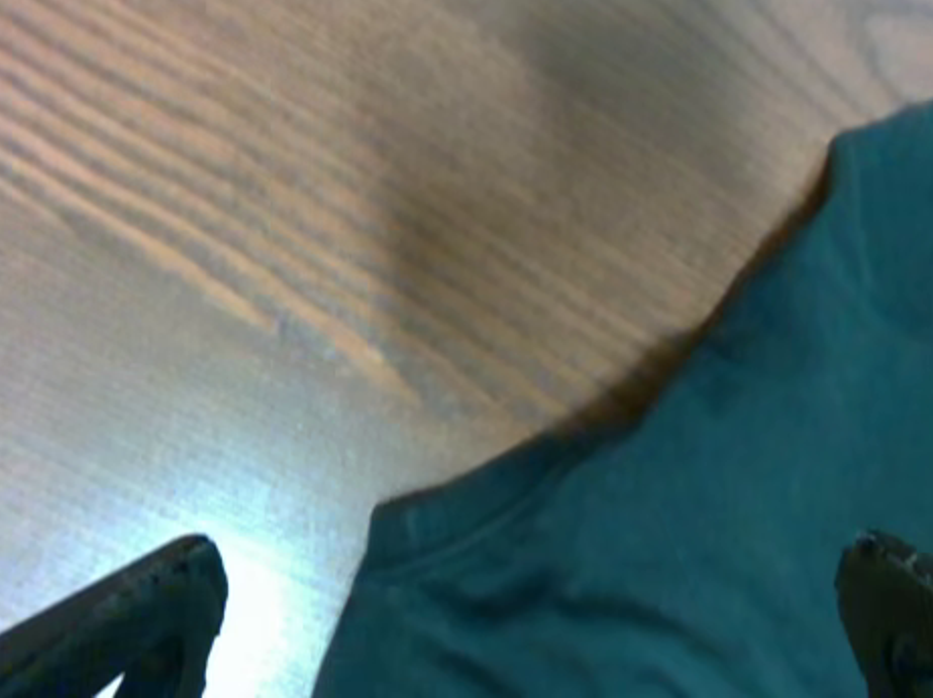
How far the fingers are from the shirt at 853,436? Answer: 24.0cm
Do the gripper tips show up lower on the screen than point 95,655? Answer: no
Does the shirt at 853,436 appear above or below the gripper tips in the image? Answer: above
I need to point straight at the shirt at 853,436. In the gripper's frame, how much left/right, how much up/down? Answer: right: 14.1cm, then down: 9.5cm
